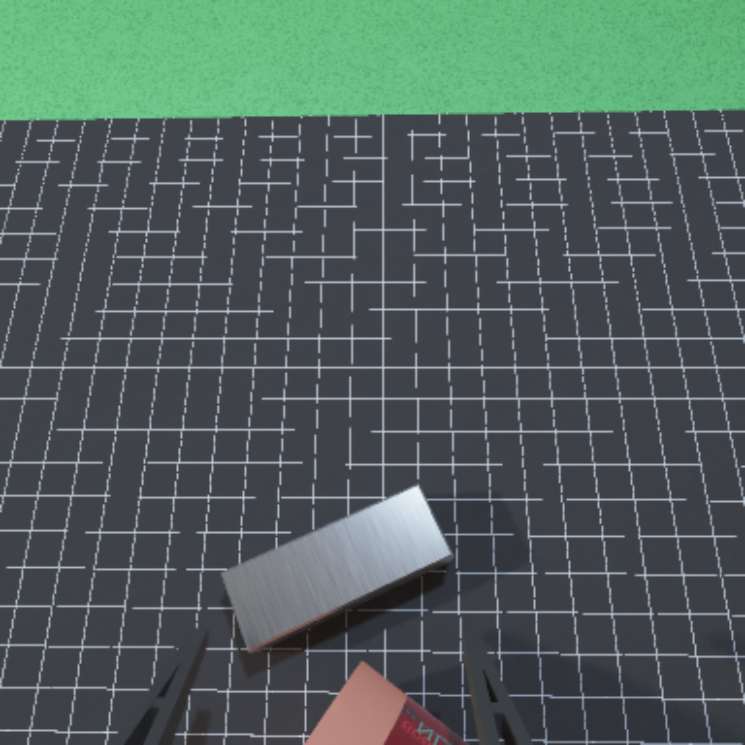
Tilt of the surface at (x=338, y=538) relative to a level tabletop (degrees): 0
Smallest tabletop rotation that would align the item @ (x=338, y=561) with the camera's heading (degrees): 67
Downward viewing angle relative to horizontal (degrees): 68
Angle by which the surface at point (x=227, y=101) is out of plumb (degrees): 90
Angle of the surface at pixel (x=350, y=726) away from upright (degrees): 51
